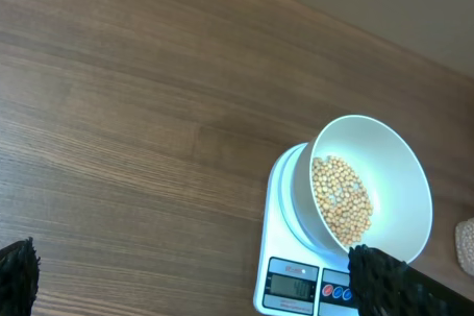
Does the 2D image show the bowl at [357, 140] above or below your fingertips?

In the 2D image, the bowl at [357, 140] is above the fingertips.

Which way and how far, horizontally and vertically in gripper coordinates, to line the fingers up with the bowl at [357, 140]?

The sideways and vertical offset from the gripper's axis to the bowl at [357, 140] is 7.6 in right and 4.3 in down.

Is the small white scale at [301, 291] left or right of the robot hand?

Right for the small white scale at [301, 291].

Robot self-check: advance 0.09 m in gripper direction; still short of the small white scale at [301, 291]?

yep

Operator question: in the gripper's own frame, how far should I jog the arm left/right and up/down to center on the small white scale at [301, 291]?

It's 4.5 in right and 9.9 in down in the gripper's frame.

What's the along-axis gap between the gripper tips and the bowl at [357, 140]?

Estimated 12.0 in.

